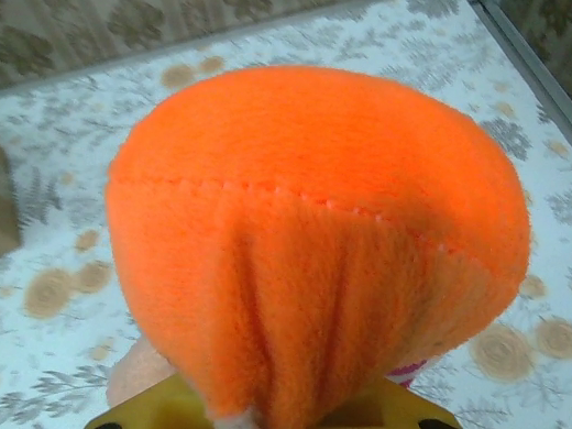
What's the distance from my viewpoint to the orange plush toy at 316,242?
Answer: 55 millimetres, roughly.
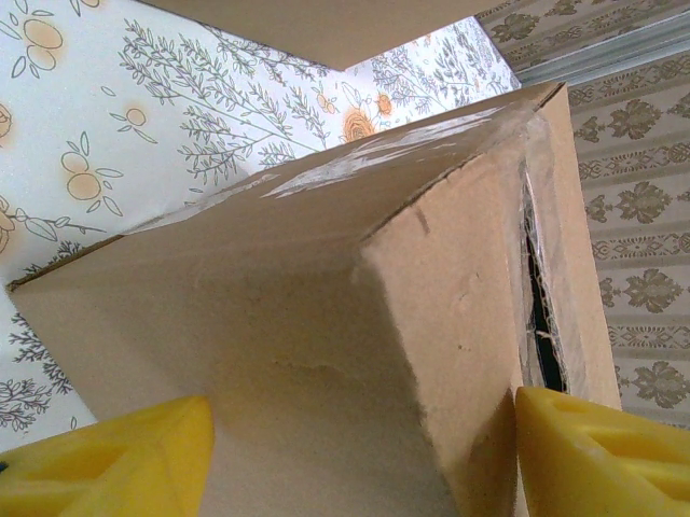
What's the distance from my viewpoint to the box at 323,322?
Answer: 63 millimetres, roughly.
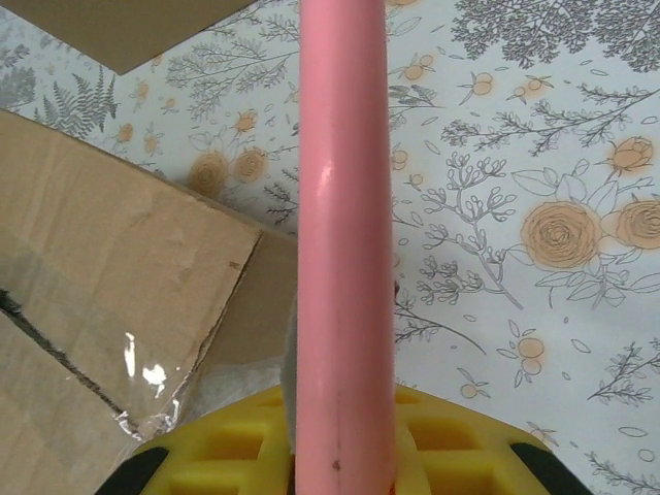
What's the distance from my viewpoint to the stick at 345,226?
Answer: 51 millimetres, roughly.
